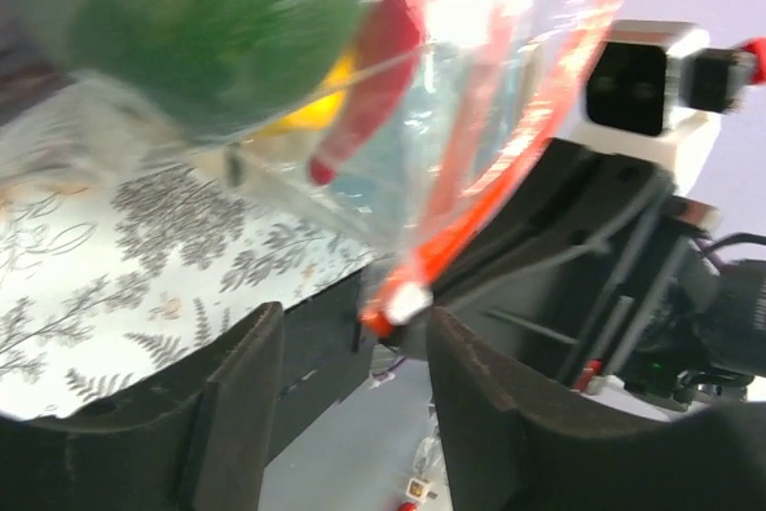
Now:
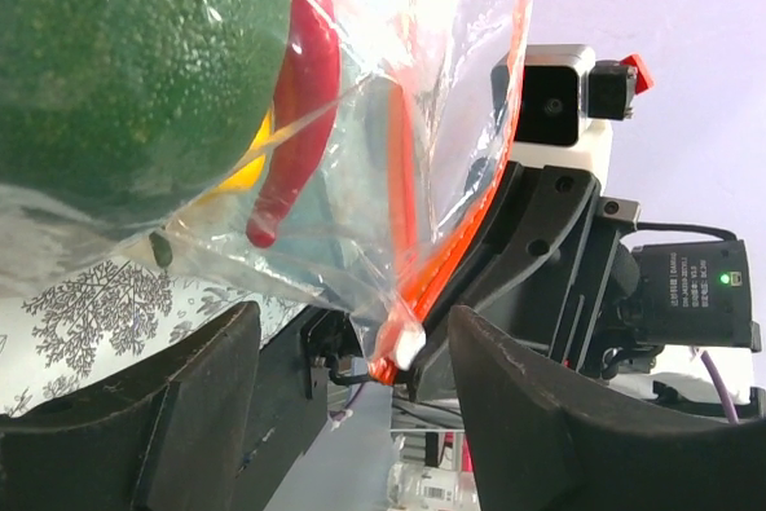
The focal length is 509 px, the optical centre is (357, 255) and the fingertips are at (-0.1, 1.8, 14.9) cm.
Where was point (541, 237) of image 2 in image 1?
[585, 227]
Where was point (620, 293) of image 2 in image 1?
[690, 304]
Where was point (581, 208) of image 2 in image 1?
[640, 204]
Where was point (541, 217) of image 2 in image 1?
[591, 207]
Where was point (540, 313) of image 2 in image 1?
[571, 306]
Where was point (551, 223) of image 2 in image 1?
[599, 213]
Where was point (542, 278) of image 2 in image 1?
[583, 270]
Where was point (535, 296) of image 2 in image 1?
[570, 288]
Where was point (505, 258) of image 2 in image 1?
[541, 241]
